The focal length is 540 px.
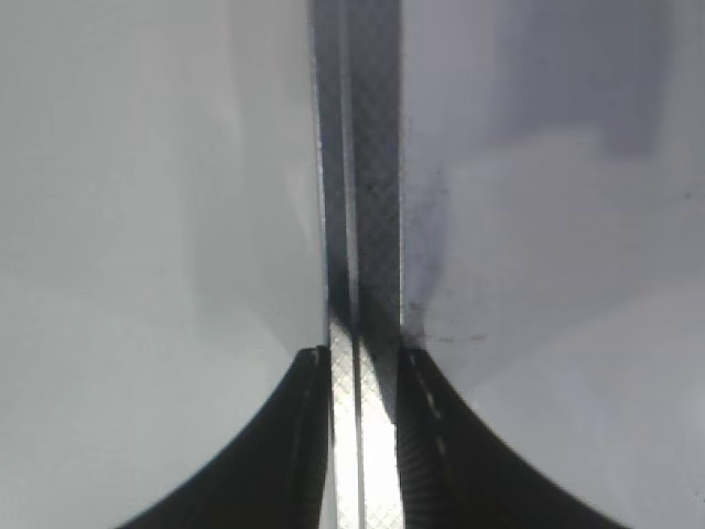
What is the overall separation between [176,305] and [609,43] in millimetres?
101

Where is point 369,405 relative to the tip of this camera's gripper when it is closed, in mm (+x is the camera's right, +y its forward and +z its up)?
(2, 4, -4)

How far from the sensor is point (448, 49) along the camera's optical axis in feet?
0.33

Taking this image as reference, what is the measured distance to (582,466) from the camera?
0.431 feet

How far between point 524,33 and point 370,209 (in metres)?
0.04

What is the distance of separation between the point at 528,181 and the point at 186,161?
69mm

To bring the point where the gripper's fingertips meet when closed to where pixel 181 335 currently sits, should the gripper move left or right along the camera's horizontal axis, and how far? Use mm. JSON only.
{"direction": "left", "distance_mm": 41}

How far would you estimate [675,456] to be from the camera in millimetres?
131

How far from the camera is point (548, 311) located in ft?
0.39

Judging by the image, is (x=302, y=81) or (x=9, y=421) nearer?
(x=302, y=81)

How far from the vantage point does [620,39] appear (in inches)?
3.95

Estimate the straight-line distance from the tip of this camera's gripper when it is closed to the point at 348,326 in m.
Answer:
0.01

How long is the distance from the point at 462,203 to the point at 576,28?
3.8 centimetres

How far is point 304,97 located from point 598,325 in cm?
8.0

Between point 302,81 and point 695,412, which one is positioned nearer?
point 302,81

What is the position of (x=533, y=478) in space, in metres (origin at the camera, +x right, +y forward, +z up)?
(0.024, 0.072, -0.030)

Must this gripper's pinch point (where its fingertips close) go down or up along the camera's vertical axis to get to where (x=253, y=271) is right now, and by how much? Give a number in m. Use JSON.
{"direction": "up", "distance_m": 0.026}

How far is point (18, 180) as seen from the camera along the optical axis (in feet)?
0.36

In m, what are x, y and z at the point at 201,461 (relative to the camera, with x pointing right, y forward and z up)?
(-0.037, 0.134, -0.053)

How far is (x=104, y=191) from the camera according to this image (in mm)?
111

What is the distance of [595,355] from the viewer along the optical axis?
122 millimetres

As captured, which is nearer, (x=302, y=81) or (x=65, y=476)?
(x=302, y=81)

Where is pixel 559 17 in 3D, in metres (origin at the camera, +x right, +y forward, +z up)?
(0.037, 0.099, 0.042)

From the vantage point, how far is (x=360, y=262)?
0.11 meters
